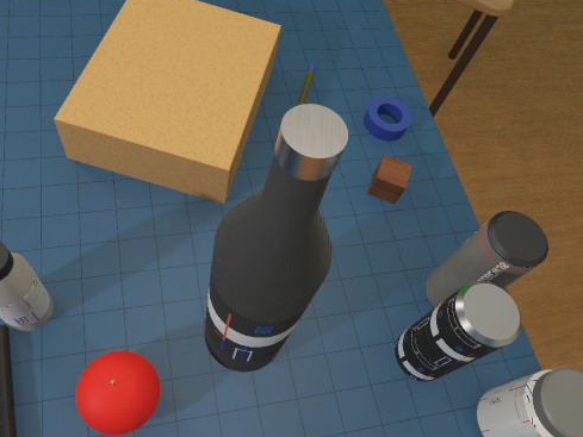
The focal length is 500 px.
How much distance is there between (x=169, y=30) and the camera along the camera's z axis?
0.567 meters

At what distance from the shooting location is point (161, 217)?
52.2cm

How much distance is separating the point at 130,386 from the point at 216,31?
39.9cm

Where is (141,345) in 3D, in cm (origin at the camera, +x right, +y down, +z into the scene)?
(-13.9, 11.8, 45.3)

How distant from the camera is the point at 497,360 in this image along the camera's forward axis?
514mm

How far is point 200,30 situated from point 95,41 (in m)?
0.150

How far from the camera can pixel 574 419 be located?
391 millimetres

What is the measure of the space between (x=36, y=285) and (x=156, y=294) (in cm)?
11.2

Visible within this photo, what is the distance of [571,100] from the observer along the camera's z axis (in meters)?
1.837

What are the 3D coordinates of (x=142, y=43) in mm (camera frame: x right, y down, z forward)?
(-163, -191, 550)

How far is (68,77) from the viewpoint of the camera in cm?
59.0

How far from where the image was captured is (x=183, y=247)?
0.510 metres

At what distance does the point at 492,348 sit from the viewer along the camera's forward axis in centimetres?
38.0

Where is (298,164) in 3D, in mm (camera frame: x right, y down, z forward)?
(3, -23, 221)

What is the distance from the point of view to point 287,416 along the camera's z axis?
447 mm

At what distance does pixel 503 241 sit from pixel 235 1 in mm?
497
